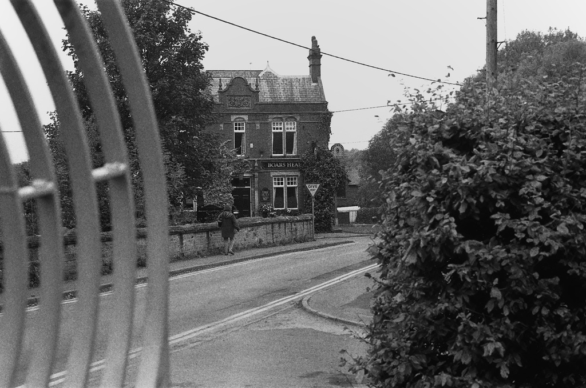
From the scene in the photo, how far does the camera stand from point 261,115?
48312 millimetres

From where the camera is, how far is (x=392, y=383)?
4578mm

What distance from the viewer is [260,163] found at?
157 ft

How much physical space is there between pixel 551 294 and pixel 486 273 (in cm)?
38

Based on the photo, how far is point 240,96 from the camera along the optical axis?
4816cm

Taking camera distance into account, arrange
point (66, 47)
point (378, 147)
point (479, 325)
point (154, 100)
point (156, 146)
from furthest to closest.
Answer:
point (378, 147), point (154, 100), point (479, 325), point (66, 47), point (156, 146)

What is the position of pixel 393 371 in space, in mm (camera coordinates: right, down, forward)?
(641, 1136, 4574)

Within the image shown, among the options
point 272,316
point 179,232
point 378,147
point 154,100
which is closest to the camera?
point 272,316

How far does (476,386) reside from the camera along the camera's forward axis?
4148 millimetres

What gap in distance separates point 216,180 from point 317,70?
18872mm

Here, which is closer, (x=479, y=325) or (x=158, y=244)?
(x=158, y=244)

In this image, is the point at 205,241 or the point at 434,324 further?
the point at 205,241

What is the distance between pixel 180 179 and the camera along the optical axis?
86.5 ft

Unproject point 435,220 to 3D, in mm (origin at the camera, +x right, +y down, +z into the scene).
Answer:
(886, 163, 4445)

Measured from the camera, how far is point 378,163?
6900cm

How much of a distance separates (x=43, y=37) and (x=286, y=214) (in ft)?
147

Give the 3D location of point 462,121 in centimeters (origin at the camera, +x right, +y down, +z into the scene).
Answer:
(111, -48, 469)

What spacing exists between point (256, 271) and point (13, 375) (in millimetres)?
19547

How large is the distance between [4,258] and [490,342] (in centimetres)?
331

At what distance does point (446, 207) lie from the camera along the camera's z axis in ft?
14.5

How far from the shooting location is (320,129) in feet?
157

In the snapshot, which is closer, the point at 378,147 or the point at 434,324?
the point at 434,324

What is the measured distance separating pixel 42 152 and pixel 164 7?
28.3 meters
